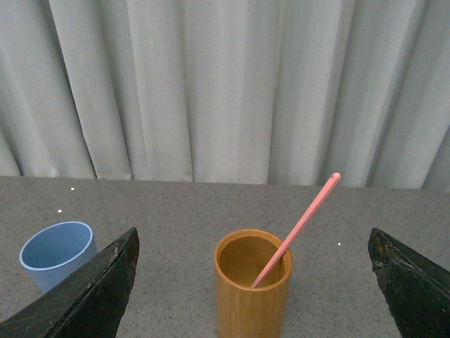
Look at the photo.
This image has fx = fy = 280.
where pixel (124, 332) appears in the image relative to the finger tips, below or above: below
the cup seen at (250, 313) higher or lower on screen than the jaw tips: lower
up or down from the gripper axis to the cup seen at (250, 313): down
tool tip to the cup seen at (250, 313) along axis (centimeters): 9.2
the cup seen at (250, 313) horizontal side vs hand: right
